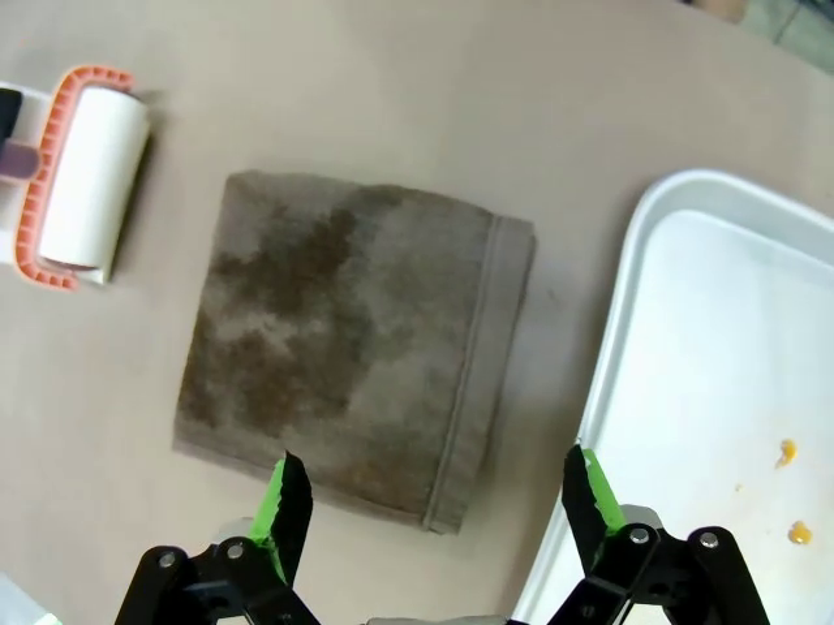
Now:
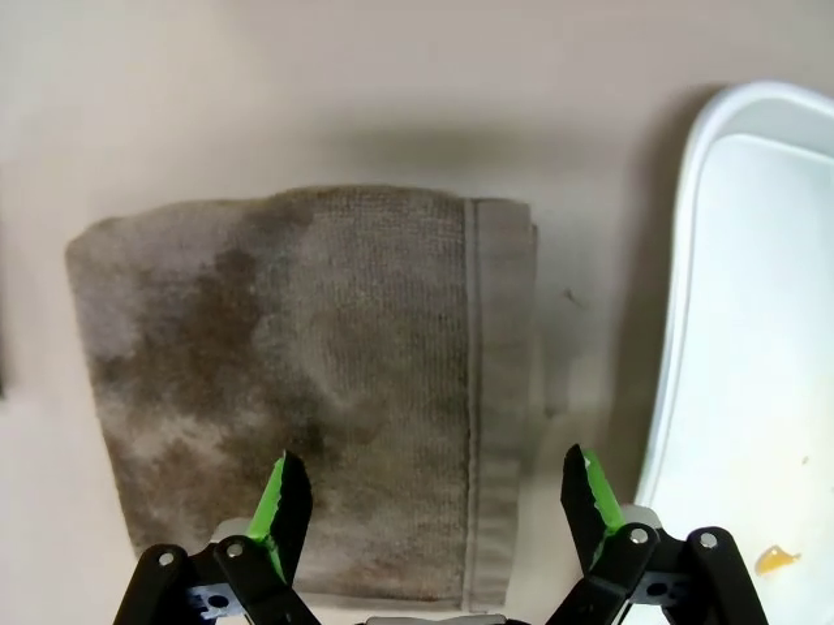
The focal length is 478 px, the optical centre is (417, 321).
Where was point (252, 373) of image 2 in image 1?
[329, 293]
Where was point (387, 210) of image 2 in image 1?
[445, 208]
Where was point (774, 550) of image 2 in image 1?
hidden
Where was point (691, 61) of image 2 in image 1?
[663, 159]
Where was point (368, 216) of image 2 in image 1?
[433, 209]
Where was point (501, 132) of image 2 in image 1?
[525, 182]
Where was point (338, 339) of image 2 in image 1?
[394, 281]
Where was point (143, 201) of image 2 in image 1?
[289, 170]
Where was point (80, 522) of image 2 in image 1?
[130, 397]
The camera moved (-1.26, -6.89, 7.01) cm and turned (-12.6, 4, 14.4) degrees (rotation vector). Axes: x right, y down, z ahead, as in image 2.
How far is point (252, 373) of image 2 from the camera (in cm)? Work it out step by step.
Same point in image 1: (329, 293)
Lens distortion: small
With the camera's turn undone = (329, 293) rotated by (12.6, -4, -14.4) degrees = (273, 213)
Parallax in y = 213 - 373 = -160 px
Pixels from centre = 213 - 321 = -108 px
Depth = (focal length * move down - pixels from centre * move ahead) / parallax = (478 * (-6.89) - (-108) * 7.01) / (-160) = (-3293.42 - (-757.08)) / (-160) = -2536.34 / (-160) = 15.9 cm
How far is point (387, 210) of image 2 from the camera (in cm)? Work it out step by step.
Same point in image 1: (445, 208)
Lens distortion: small
With the camera's turn undone = (445, 208) rotated by (12.6, -4, -14.4) degrees = (367, 90)
Parallax in y = 90 - 210 = -120 px
Pixels from centre = 90 - 321 = -231 px
Depth = (focal length * move down - pixels from centre * move ahead) / parallax = (478 * (-6.89) - (-231) * 7.01) / (-120) = (-3293.42 - (-1619.31)) / (-120) = -1674.11 / (-120) = 14.0 cm
